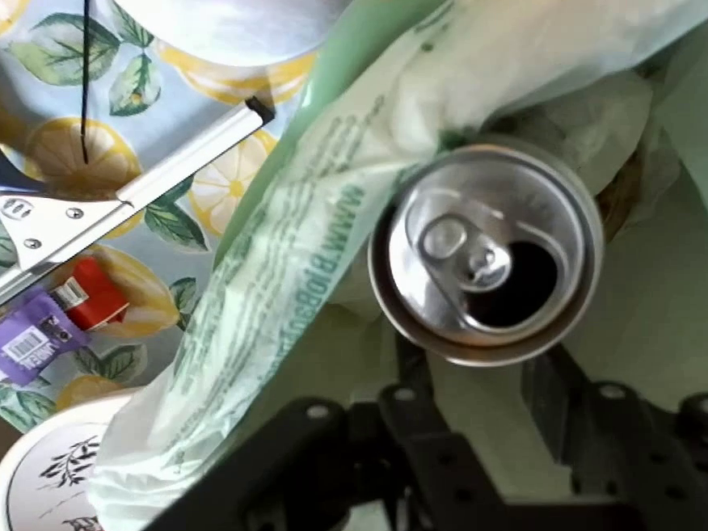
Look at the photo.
<question>width check, the can vs 10 centimetres: is it wider
Write 1 for yes and 0 for no.</question>
<answer>0</answer>
